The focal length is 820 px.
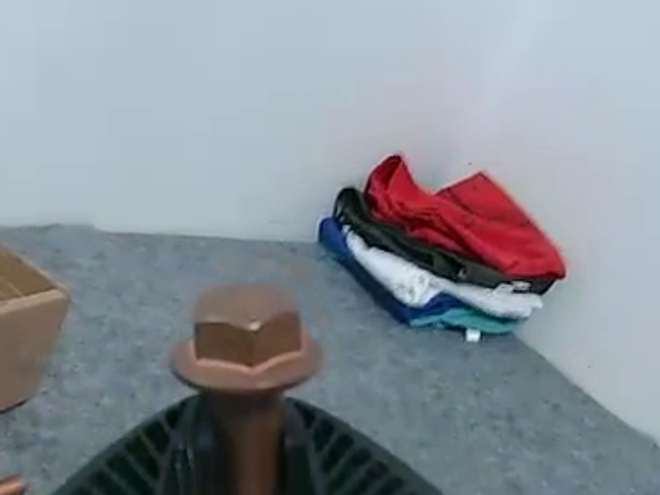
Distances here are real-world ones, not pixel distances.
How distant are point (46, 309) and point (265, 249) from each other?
13.86 inches

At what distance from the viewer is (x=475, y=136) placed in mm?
840

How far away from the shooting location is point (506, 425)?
61.4 cm

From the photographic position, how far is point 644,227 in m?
0.71

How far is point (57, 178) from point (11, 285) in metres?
0.19

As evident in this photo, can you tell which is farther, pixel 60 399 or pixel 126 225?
pixel 126 225

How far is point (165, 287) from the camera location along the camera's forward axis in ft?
1.89

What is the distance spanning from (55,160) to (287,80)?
0.20 metres

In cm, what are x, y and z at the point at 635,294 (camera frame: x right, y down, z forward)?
(26.3, 4.1, 71.8)

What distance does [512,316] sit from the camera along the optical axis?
2.474 feet

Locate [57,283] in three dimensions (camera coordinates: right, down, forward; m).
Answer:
(-0.132, 0.017, 0.390)

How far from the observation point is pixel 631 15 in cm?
72.8

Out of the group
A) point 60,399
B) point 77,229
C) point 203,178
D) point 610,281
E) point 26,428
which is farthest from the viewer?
point 610,281

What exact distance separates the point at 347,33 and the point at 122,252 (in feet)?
0.85

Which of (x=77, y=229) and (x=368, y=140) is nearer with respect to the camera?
(x=77, y=229)

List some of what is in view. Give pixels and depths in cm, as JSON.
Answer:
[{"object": "bolt", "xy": [249, 350], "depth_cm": 12.0}]

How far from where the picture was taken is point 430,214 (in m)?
0.74

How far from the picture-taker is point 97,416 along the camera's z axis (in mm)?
419
